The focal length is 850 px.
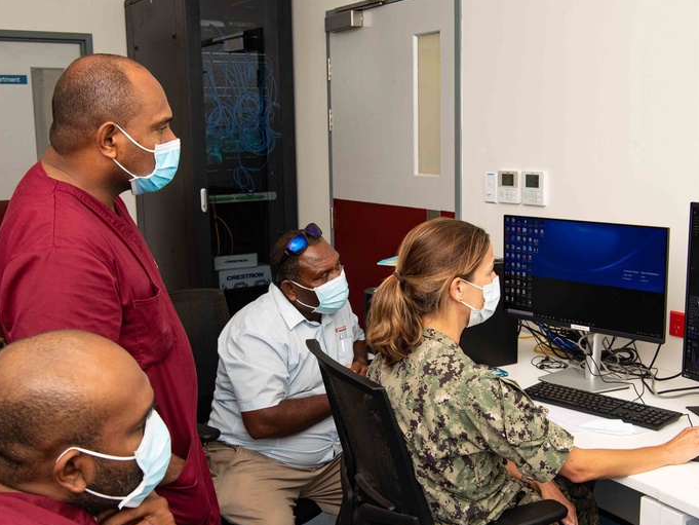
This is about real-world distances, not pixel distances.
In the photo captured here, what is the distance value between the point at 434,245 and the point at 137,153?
66 centimetres

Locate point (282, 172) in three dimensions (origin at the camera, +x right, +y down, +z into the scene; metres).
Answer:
(-0.34, -0.46, 4.30)

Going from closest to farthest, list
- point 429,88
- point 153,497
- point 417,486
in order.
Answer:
point 153,497
point 417,486
point 429,88

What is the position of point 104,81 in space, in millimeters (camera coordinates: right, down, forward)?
(-470, -346, 1649)

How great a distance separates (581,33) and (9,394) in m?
2.13

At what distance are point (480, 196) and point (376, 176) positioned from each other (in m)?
0.69

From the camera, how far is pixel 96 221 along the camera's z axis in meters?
1.61

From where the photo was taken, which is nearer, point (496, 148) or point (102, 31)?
point (496, 148)

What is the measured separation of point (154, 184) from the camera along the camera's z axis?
5.90ft

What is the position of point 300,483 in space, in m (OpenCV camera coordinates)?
(-0.14, 0.63, 2.43)

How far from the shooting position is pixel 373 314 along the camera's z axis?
6.14ft

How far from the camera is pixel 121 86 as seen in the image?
65.5 inches

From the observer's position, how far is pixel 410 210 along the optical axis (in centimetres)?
351

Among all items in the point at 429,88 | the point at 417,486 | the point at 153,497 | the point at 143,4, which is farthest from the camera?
the point at 143,4

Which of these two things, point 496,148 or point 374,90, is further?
point 374,90

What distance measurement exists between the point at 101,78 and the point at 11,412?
31.1 inches

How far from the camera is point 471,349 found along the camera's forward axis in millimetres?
2622

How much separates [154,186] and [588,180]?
1.45 m

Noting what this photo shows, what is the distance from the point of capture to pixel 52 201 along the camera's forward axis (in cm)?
157

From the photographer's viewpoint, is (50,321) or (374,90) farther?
(374,90)

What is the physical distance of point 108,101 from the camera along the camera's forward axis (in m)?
1.65

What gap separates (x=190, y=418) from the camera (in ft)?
5.67

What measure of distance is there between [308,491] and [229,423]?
31cm
